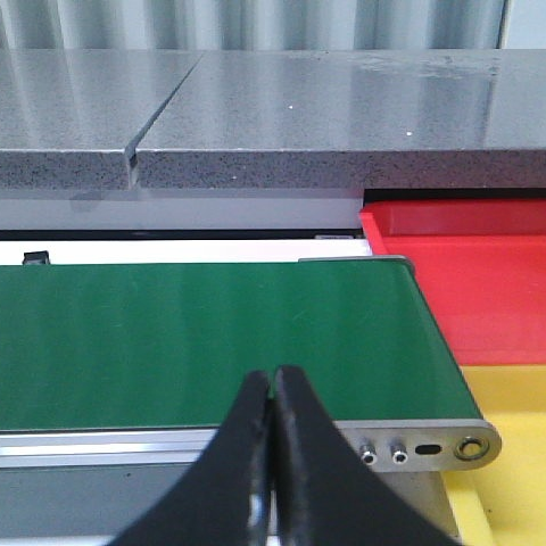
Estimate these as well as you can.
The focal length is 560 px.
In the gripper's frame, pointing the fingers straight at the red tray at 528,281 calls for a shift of 21.7 cm right and 11.8 cm down.
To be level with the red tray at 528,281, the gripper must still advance 35.4 cm.
